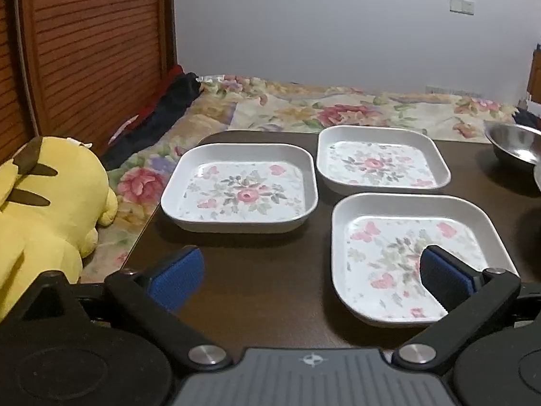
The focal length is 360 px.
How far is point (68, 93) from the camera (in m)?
0.678
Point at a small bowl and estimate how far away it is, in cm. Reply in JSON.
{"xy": [530, 140], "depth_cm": 44.2}
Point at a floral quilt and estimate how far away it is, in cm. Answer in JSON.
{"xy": [230, 102], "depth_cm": 122.3}
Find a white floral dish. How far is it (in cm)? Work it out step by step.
Location: (222, 188)
Opposite edges: (166, 187), (317, 188)
Span in pixels = sqrt((317 - 166)**2 + (188 - 187)**2) = 151 px
True span ~ 14.5 cm
Distance = focal length * true span / span in pixels = 360 * 14.5 / 151 = 34.6 cm
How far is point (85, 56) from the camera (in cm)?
72.4
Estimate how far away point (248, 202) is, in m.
0.331
